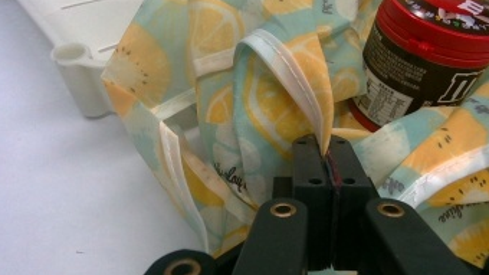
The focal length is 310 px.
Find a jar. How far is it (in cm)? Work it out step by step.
Pixel: (429, 49)
Edges: (368, 39), (477, 78)
Size in the image = √((477 − 368)² + (78 − 39)²) = 116 px
Real size ≈ 5.7 cm
Depth = focal length × real size ÷ size in the image = 310 × 5.7 ÷ 116 = 15.2 cm
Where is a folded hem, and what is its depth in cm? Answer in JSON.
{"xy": [322, 125], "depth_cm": 9.9}
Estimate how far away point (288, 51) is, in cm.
9.5
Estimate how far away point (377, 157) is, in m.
0.11
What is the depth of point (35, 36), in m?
0.21
